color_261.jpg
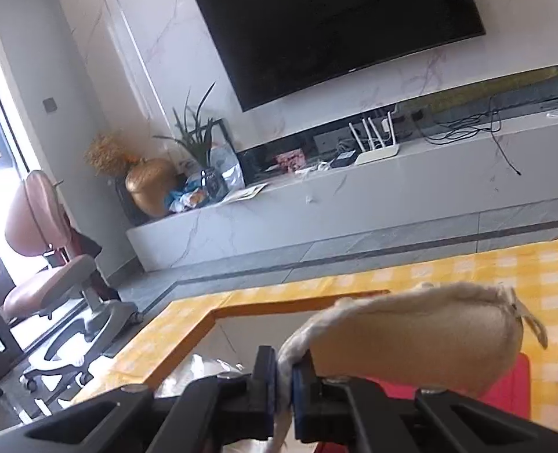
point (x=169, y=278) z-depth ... 2.26 m
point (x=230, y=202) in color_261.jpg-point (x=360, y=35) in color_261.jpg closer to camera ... point (x=360, y=35) in color_261.jpg
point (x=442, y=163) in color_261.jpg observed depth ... 1.52 m
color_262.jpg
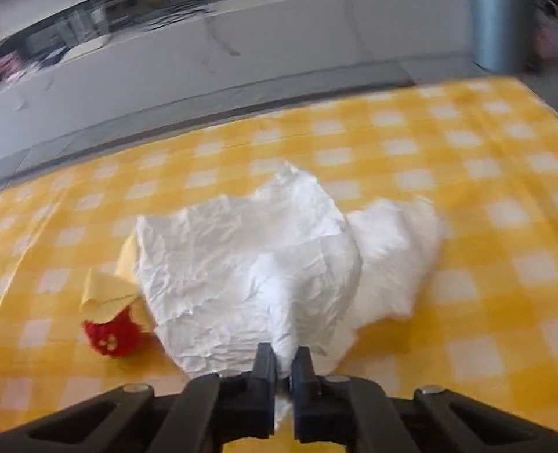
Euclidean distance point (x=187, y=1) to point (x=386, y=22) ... 0.75 m
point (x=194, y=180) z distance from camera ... 0.38 m
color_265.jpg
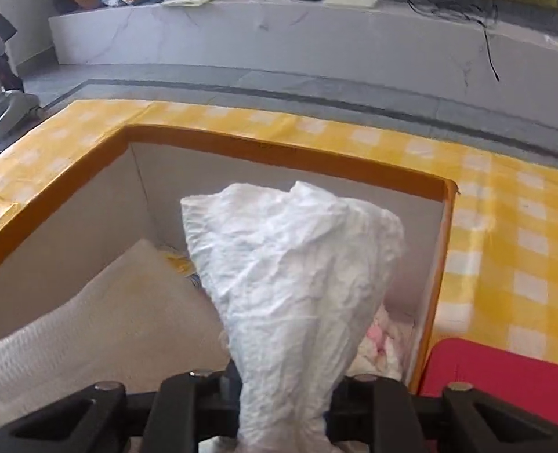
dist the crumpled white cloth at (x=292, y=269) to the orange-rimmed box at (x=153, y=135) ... 0.20 m
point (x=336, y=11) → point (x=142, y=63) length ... 0.94 m
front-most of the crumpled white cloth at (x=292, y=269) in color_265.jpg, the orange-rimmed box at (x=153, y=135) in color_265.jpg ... the crumpled white cloth
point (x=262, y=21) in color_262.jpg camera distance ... 1.33 m
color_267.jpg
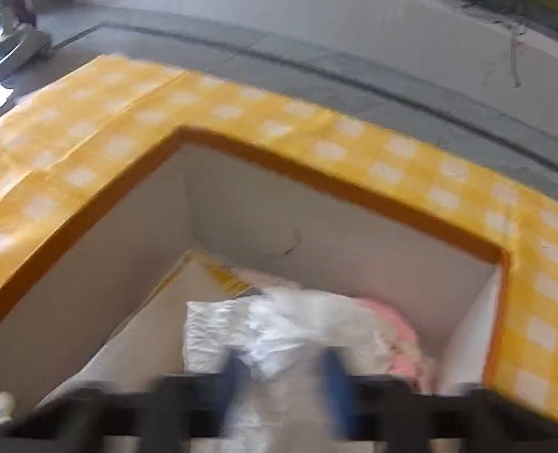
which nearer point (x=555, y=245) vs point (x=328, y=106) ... point (x=555, y=245)
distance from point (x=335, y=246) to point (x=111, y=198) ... 0.13 m
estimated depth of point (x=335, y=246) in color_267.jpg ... 0.25 m
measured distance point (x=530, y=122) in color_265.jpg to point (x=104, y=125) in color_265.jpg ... 1.36 m
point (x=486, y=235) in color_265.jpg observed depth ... 0.32 m
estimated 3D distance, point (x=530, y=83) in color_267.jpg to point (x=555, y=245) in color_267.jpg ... 1.14 m
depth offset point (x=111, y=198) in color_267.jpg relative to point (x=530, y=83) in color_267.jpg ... -1.00 m
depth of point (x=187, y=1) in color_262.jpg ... 1.48 m
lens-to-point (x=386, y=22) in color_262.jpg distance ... 1.34 m
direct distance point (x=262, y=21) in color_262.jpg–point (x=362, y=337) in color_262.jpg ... 1.33 m
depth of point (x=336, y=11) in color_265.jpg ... 1.36 m
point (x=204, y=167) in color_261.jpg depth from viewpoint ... 2.10 m
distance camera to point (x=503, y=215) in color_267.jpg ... 0.38 m
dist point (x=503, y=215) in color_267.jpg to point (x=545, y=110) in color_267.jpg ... 1.16 m
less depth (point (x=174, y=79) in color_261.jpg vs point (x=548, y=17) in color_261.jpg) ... point (x=548, y=17) in color_261.jpg
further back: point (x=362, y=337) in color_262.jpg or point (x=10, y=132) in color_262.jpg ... point (x=10, y=132) in color_262.jpg
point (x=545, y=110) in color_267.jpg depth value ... 1.24 m
